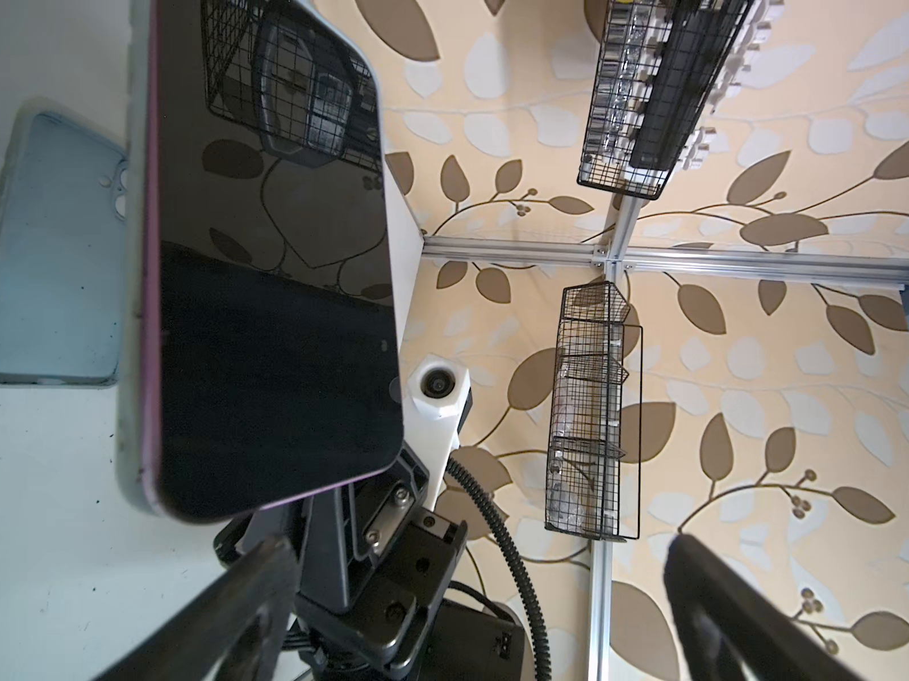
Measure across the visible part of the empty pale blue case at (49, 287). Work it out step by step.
Physical size ≈ 15.1 cm
Opposite edges: (41, 384), (65, 117)
Apparent size = √((65 - 41)² + (384 - 117)²) = 268 px
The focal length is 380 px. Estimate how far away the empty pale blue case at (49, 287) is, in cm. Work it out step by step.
Depth = focal length × physical size / apparent size = 380 × 15.1 / 268 = 21.4 cm
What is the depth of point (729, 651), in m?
0.08
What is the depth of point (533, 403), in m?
0.74
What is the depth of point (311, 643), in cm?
15.2
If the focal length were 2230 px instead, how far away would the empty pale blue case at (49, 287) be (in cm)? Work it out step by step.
Depth = focal length × physical size / apparent size = 2230 × 15.1 / 268 = 125.6 cm
